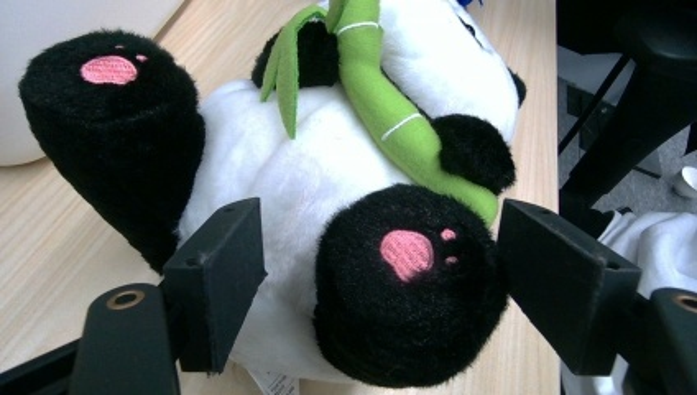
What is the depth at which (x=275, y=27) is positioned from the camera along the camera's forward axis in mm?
306

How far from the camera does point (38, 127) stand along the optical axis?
0.097 m

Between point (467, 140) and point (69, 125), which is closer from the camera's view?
point (69, 125)

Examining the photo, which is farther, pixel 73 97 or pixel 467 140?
pixel 467 140

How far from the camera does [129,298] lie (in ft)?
0.206

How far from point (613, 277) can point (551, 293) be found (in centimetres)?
1.5

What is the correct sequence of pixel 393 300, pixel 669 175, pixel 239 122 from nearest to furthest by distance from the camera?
pixel 393 300 < pixel 239 122 < pixel 669 175

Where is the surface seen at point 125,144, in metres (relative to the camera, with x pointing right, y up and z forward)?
(-0.063, 0.015, 0.100)

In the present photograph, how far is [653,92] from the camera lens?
1.254ft

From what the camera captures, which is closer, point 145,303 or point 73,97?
point 145,303

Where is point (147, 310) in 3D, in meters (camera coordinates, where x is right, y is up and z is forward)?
(-0.033, -0.019, 0.059)

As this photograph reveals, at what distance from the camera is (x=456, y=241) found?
0.087 meters

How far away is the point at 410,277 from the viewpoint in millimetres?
83

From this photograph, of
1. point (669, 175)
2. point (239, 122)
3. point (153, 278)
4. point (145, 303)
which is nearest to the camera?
point (145, 303)

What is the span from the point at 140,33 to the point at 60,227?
13.9 cm

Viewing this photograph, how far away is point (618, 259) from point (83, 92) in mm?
135

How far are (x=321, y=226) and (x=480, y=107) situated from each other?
0.099 meters

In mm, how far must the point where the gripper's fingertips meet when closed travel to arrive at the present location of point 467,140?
42

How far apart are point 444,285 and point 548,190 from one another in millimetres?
226

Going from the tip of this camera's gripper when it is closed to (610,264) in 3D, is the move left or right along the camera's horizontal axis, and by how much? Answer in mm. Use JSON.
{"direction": "right", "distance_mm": 40}

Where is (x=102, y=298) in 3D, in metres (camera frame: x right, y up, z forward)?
(-0.043, -0.017, 0.061)

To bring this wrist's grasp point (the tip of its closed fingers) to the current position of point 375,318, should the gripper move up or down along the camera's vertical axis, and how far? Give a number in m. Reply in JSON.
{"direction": "down", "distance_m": 0.020}

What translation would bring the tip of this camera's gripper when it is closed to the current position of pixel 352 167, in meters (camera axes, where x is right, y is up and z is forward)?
(-0.008, 0.018, 0.005)

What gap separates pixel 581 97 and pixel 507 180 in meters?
1.645

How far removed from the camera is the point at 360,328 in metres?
0.082

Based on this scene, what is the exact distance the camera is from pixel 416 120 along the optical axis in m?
0.126

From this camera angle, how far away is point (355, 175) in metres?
0.118
